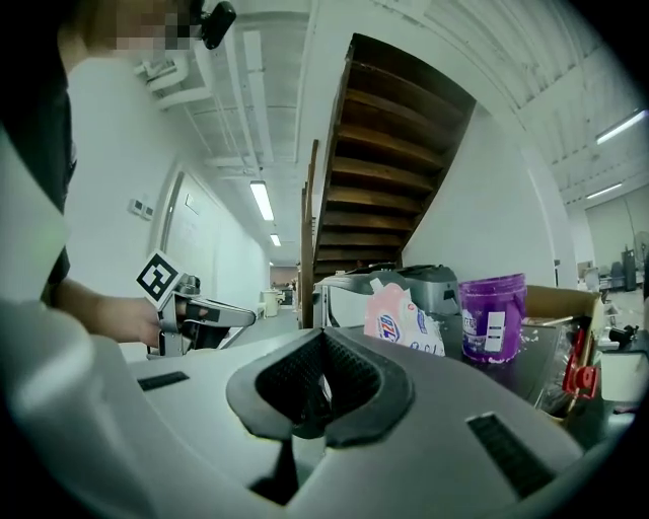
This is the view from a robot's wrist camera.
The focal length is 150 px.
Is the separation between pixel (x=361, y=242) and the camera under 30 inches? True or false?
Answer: False.
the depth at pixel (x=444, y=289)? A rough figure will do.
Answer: 41 inches.
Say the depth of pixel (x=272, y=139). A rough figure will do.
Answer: 54 inches.
